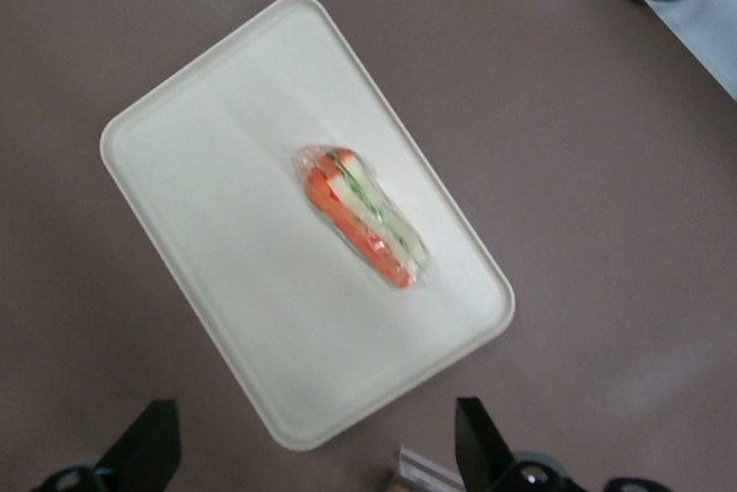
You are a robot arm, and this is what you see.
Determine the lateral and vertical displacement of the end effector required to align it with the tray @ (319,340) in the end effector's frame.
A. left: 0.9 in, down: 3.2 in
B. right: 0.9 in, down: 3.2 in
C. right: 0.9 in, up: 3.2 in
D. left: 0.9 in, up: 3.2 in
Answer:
A.
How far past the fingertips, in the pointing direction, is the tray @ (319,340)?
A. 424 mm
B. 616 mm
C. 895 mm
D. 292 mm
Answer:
D.
